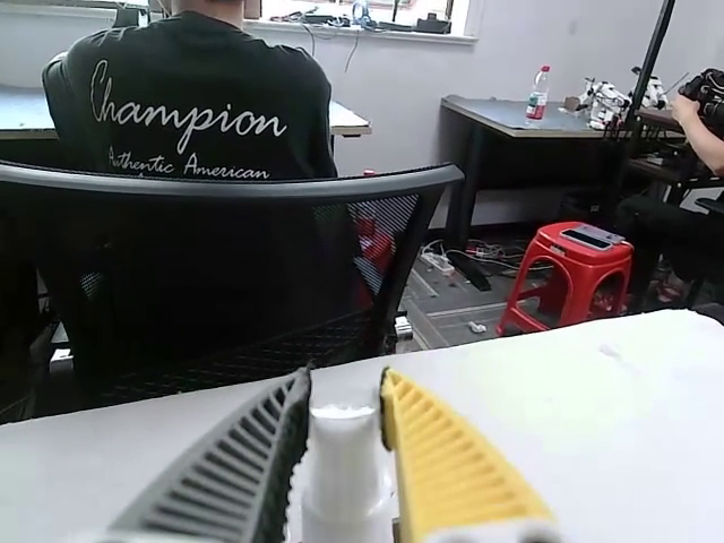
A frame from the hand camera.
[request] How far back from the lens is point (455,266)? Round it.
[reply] 79 in or so.
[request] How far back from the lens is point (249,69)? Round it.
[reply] 27 in or so.
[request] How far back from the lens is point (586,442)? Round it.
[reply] 19 in or so.
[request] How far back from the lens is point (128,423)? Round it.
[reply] 18 in or so.
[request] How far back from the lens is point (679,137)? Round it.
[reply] 57 in or so.
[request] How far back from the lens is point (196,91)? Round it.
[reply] 26 in or so.
